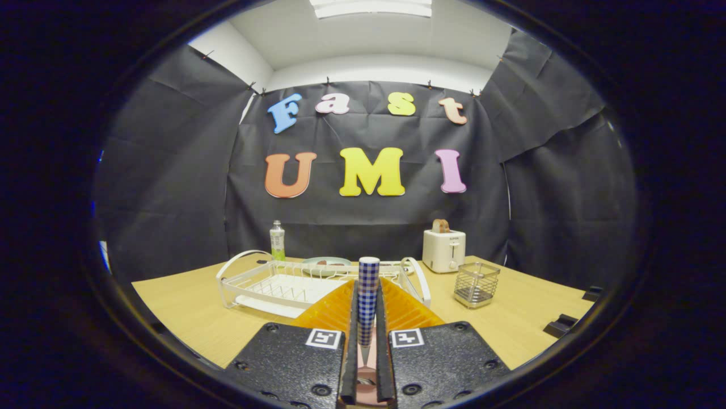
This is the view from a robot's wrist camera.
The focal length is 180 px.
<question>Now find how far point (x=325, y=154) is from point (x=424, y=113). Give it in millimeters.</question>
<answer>721 millimeters</answer>
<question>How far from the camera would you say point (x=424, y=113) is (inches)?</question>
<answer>40.0 inches</answer>
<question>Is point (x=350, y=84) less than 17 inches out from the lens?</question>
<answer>No</answer>
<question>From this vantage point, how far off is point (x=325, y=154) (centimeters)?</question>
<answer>96.2 centimeters</answer>
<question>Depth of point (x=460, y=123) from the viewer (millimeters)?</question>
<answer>1006 millimeters</answer>
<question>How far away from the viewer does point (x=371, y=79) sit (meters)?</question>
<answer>1.036 meters</answer>
